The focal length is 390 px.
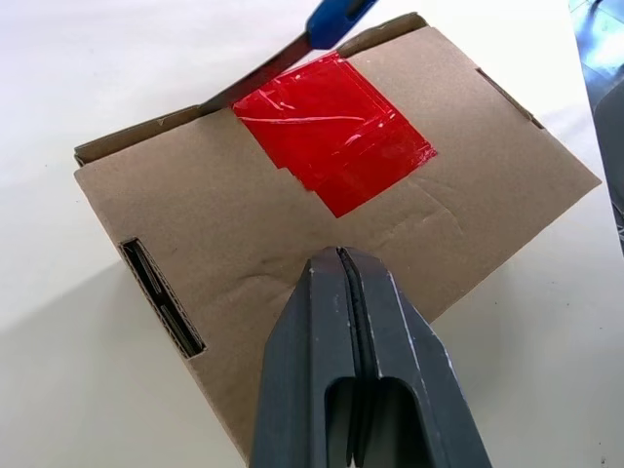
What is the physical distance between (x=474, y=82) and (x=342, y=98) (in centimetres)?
5.8

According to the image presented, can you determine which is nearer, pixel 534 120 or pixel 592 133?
pixel 534 120

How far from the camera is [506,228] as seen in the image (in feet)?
0.41

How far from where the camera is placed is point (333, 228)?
11.5 cm

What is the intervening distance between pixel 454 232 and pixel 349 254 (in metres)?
0.04

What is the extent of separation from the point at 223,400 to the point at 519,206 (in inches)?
4.35

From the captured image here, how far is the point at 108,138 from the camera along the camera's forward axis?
0.389ft

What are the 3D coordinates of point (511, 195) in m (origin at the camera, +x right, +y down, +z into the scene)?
(0.068, -0.014, 0.131)

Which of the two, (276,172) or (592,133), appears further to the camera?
(592,133)

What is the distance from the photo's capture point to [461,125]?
142 millimetres

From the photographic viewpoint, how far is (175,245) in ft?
0.34

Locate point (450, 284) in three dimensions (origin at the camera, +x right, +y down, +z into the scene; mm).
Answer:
(41, 14, 113)

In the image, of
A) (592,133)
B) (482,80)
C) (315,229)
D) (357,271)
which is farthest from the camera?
(592,133)

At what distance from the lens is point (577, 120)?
0.27m

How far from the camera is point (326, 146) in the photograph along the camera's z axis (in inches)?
5.10

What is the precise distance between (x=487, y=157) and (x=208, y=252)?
0.334ft

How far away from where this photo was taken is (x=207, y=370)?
0.09 meters

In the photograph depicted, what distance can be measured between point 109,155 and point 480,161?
123 millimetres

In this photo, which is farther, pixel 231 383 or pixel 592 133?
pixel 592 133

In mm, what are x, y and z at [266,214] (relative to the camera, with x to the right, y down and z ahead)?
(-13, -6, 113)

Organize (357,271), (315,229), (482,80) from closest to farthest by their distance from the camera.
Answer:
(357,271)
(315,229)
(482,80)

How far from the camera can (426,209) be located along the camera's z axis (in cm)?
12.3

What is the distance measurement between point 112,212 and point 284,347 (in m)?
0.07
